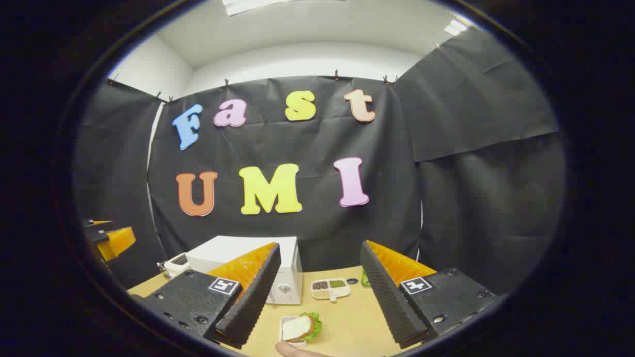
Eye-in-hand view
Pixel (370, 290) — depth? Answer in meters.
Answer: about 0.503 m
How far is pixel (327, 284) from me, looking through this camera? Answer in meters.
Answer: about 0.587 m
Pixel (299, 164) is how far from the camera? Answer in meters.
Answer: about 0.903 m
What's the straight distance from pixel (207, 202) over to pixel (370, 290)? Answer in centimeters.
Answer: about 99.0 cm
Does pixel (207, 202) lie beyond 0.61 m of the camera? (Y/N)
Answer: Y
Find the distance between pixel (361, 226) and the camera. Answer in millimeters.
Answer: about 849 mm
